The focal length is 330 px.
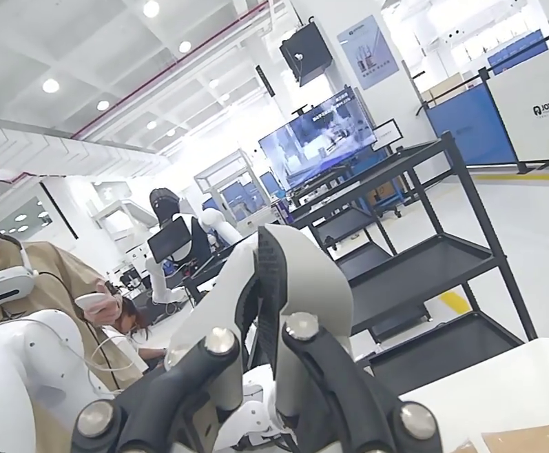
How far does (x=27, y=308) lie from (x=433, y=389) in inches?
38.87

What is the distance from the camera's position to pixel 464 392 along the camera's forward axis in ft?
2.292

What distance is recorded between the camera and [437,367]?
3.553 feet

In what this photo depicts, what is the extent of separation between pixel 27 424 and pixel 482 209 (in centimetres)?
99.5

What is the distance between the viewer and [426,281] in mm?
947

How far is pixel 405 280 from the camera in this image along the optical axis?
102.8 cm

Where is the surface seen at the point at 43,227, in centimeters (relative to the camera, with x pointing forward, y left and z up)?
(545.6, 390.5, -7.4)

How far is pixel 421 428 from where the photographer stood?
6.4cm

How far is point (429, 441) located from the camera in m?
0.063

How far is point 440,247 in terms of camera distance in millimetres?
1118

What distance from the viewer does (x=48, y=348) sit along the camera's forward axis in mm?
492

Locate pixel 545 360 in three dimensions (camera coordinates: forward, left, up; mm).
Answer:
(658, -561, -280)

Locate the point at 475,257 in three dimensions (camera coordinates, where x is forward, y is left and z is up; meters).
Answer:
(0.922, -0.561, -0.097)

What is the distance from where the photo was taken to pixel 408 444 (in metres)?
0.063

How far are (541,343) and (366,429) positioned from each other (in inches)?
34.79

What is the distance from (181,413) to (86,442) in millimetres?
19
